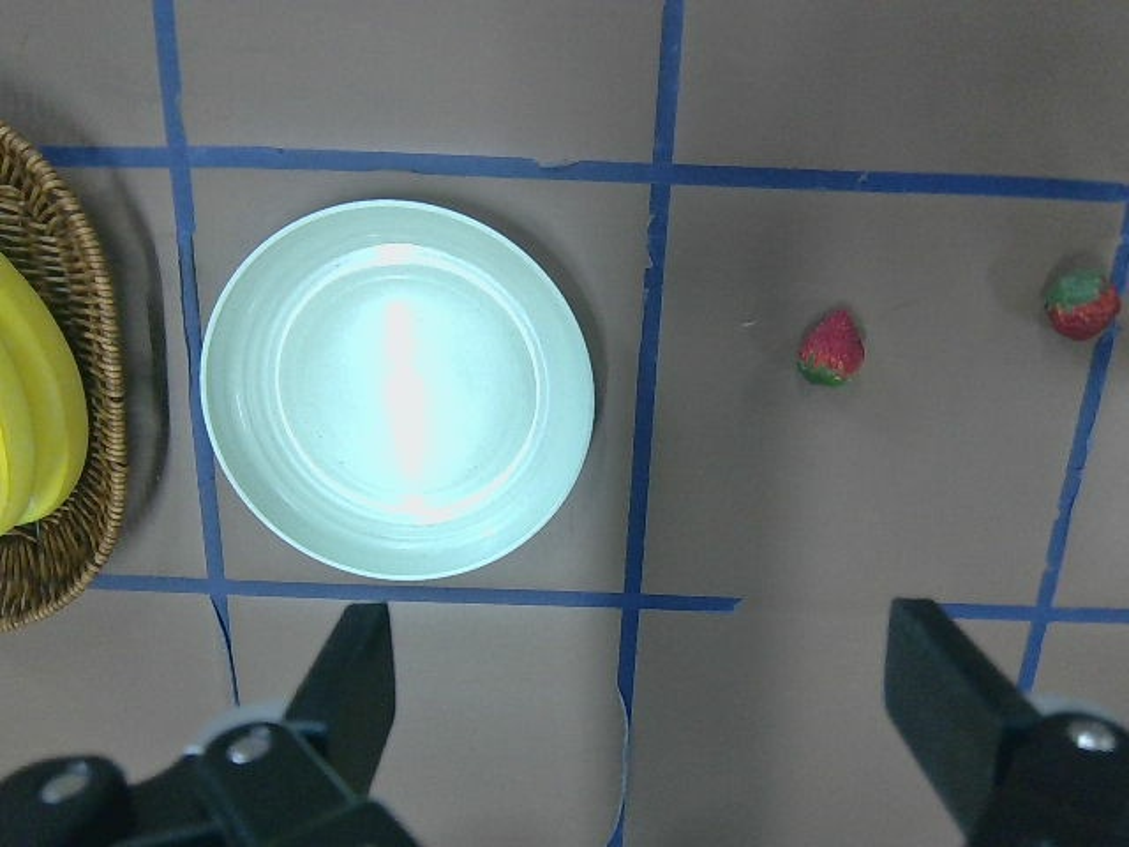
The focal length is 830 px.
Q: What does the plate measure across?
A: around 19.8 cm
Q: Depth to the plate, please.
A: around 43.0 cm
